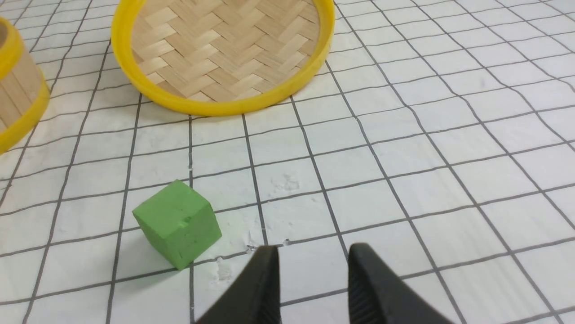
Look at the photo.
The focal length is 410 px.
<question>Determine the physical width of the green cube.
A: 1.1 inches
B: 1.7 inches</question>
<answer>B</answer>
<question>Work out how far the green cube is from the camera's viewpoint.
A: 9.0 inches
B: 4.9 inches</question>
<answer>A</answer>
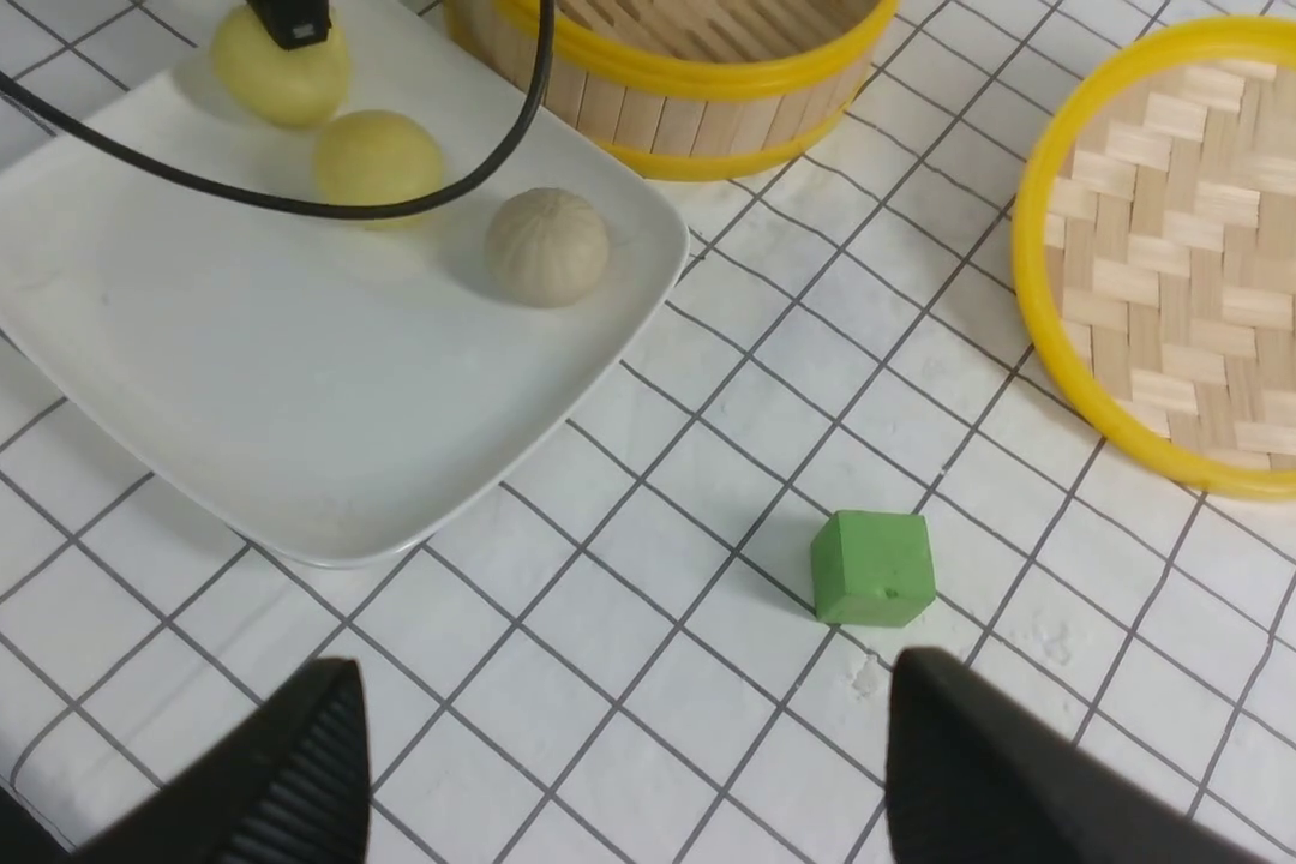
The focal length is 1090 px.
<question>Work out how far the green cube is from the camera's viewpoint.
A: 15.4 inches
B: 10.3 inches
C: 4.7 inches
D: 7.0 inches</question>
<answer>A</answer>
